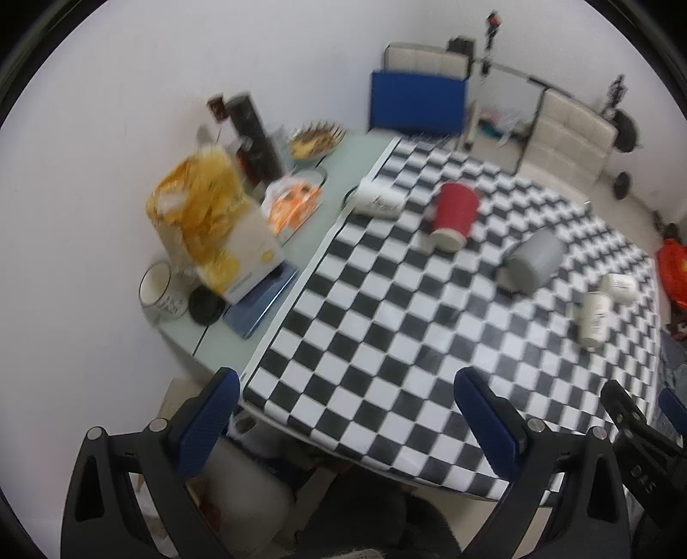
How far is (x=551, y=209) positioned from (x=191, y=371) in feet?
3.533

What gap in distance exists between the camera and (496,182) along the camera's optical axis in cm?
52.3

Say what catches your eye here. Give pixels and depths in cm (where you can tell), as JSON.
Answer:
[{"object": "snack box", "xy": [241, 254], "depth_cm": 40.6}, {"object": "glass jar", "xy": [161, 293]}]

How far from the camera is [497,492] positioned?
0.280 meters

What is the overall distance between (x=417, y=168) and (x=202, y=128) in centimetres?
49.8

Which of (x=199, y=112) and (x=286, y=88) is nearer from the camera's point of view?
(x=199, y=112)

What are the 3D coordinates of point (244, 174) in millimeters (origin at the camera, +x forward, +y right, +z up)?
(507, -219, 256)

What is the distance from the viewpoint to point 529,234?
1.497 ft

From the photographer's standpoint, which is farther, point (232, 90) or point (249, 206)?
point (232, 90)

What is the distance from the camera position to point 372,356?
0.408 metres

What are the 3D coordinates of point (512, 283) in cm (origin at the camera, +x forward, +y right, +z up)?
(41.9, 31.0, 1.6)

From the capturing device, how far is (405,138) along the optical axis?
3.513 ft

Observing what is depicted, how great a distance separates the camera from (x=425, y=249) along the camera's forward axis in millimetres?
473

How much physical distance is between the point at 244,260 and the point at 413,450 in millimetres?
405

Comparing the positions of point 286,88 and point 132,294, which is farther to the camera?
point 286,88

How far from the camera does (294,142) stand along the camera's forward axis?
2.146 ft

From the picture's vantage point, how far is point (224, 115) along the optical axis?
377mm

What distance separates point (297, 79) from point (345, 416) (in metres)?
0.851
